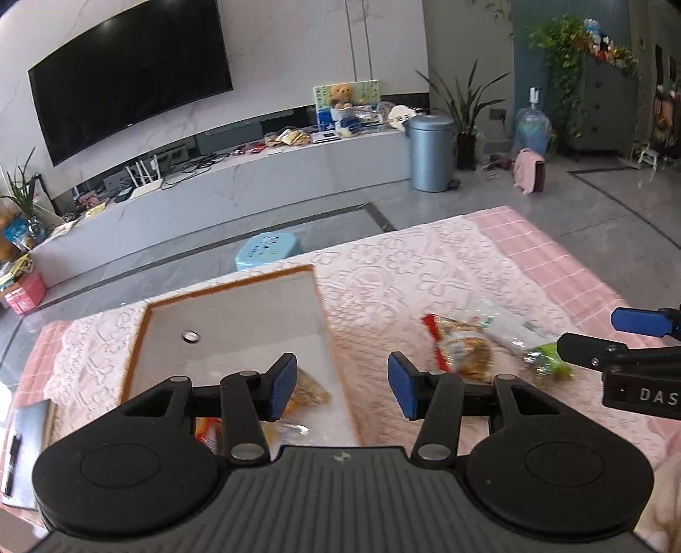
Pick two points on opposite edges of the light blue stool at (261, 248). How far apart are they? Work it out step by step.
True size ≈ 23.2 cm
Opposite edges: (235, 257), (297, 238)
Size in the image = √((297 − 235)² + (257 − 238)²) = 65 px
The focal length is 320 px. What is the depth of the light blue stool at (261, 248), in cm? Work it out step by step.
Depth = focal length × true size / size in the image = 320 × 23.2 / 65 = 114.2 cm
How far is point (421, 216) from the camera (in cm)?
145.2
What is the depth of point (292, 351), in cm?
40.5
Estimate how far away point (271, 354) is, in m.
0.405
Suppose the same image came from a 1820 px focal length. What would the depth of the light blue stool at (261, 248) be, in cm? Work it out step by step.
Depth = focal length × true size / size in the image = 1820 × 23.2 / 65 = 649.6 cm
